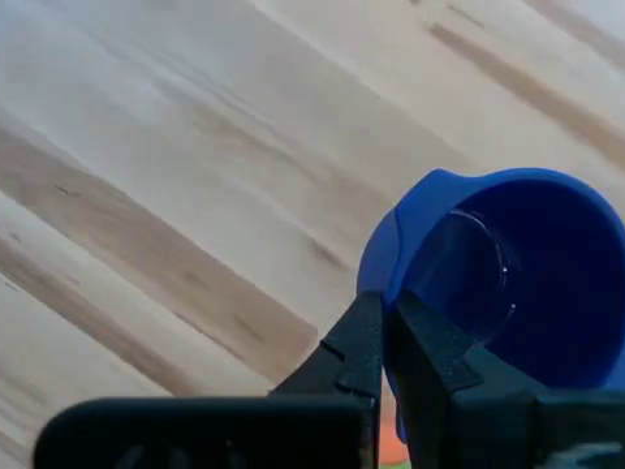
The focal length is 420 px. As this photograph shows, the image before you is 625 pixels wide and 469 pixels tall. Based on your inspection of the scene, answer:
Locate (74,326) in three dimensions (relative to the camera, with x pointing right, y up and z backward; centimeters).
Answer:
(-14.9, -5.8, -27.6)

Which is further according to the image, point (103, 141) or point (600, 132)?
point (103, 141)

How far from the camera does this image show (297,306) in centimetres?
25.7

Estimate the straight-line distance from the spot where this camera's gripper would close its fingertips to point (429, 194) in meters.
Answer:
0.03

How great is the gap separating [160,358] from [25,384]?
0.302ft

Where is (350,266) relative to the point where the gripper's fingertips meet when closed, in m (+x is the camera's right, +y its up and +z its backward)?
(0.004, 0.000, -0.143)

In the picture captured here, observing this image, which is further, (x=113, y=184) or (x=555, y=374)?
(x=113, y=184)

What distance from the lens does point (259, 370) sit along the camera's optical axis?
0.26 m

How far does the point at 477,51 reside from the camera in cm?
23.2

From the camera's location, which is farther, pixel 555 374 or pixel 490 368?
pixel 555 374

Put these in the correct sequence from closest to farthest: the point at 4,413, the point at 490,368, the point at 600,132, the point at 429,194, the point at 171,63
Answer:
the point at 490,368 → the point at 429,194 → the point at 600,132 → the point at 171,63 → the point at 4,413

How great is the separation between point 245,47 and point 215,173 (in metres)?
0.08

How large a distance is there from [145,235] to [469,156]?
0.655 feet

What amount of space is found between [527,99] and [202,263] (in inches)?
8.43

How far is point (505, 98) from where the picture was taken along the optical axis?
232 millimetres

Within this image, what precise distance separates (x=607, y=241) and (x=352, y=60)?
0.572ft

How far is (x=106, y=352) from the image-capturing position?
0.28 metres

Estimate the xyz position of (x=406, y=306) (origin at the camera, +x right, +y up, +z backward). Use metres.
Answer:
(0.021, -0.016, -0.092)

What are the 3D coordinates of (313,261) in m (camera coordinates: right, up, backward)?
(0.001, -0.016, -0.254)

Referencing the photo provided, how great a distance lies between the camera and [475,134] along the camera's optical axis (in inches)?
9.29

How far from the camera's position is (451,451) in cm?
5.6

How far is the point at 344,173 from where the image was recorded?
24.8cm

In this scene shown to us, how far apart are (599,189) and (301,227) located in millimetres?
174

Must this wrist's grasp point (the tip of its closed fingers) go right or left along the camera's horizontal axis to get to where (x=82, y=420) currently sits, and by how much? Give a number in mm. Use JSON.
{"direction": "left", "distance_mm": 39}

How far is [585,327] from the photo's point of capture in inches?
4.94

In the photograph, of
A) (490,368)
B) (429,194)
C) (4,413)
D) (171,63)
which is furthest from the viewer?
(4,413)

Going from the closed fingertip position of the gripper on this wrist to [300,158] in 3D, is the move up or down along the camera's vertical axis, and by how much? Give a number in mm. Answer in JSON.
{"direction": "up", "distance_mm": 64}
